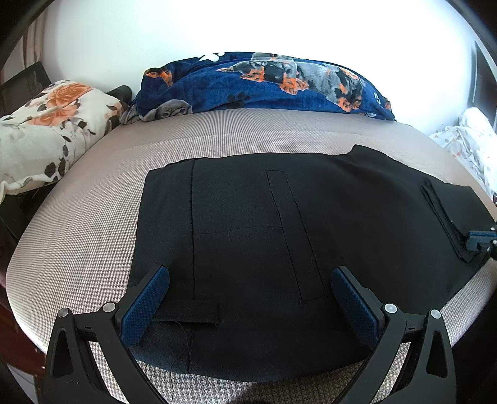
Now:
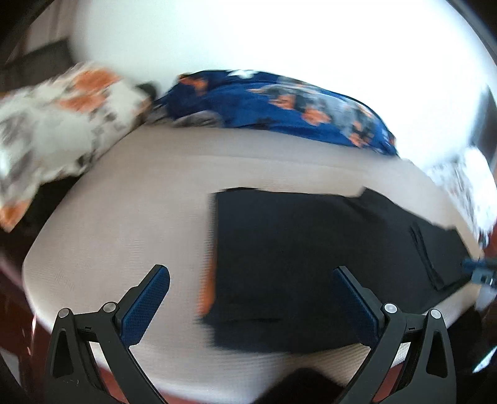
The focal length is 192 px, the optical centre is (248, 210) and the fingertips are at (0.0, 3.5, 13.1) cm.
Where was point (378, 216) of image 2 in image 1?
[378, 174]
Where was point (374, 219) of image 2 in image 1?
[374, 178]
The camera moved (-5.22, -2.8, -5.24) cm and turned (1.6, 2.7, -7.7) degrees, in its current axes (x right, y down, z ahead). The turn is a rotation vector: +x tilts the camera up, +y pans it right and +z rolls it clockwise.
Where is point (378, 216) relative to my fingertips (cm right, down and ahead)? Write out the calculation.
Match in image 1: (378, 174)
Lens distortion: too large to triangulate
Depth ~ 26.0 cm
Right of the camera ~ 21.0 cm
Down from the camera ~ 0.9 cm
Offset = (right, down, depth) - fingertips = (21.0, 0.9, 26.0) - (0.0, 3.5, 13.1) = (21.0, -2.6, 12.9) cm
Is that point where the fingertips would close? no
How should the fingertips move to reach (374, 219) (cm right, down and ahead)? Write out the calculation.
Match in image 1: (374, 178)
Lens distortion: too large to triangulate
Depth ~ 25.4 cm
Right of the camera ~ 19.7 cm
Down from the camera ~ 1.4 cm
Offset = (right, down, depth) - fingertips = (19.7, 1.4, 25.4) - (0.0, 3.5, 13.1) = (19.7, -2.1, 12.3) cm
Is that point where the fingertips would close? no
